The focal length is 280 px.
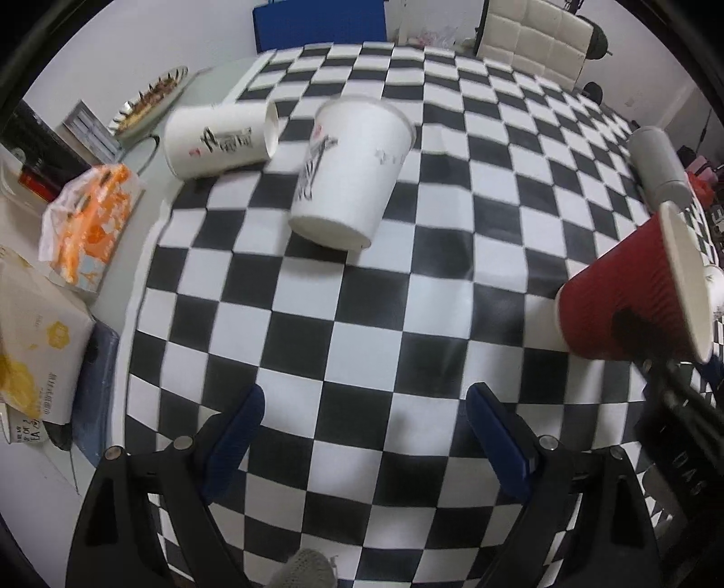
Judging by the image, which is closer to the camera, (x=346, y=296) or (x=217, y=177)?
(x=346, y=296)

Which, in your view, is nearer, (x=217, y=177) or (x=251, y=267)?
(x=251, y=267)

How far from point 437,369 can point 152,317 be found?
0.234 meters

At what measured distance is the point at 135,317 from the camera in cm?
19.2

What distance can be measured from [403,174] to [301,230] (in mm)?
101

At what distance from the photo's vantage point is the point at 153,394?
176mm

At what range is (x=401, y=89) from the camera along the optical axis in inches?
9.51

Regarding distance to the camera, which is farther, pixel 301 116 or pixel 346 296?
pixel 301 116

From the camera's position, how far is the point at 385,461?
162mm

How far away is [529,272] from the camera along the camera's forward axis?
18.7 centimetres

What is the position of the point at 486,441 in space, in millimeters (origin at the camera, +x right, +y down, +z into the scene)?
(49, 53, 94)

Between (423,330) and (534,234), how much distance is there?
12.8 centimetres

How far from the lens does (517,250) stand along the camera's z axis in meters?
0.191

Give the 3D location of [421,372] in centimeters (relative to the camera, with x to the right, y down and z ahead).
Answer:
(3.8, 4.2, 17.5)

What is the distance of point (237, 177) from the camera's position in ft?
0.715

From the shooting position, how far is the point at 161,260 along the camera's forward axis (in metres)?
0.203

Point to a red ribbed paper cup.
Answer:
(629, 298)

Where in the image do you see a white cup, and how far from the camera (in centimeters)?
(348, 167), 14.5 centimeters

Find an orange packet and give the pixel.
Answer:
[86,222]

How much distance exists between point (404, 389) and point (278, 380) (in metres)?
0.083

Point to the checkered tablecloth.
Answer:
(362, 326)
